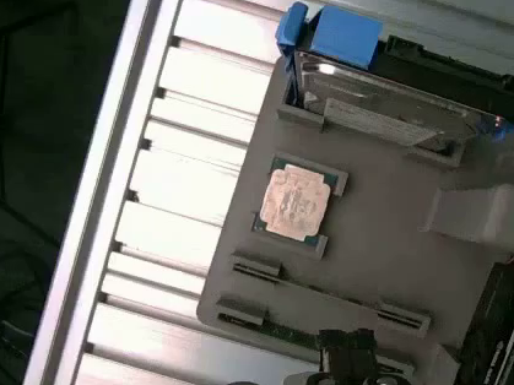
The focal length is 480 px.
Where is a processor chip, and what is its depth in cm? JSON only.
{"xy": [298, 193], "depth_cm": 33.6}
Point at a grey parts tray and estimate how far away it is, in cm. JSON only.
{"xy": [385, 275], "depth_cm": 34.9}
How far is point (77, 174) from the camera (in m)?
1.152
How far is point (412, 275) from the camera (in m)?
0.349
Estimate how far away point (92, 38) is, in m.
1.148
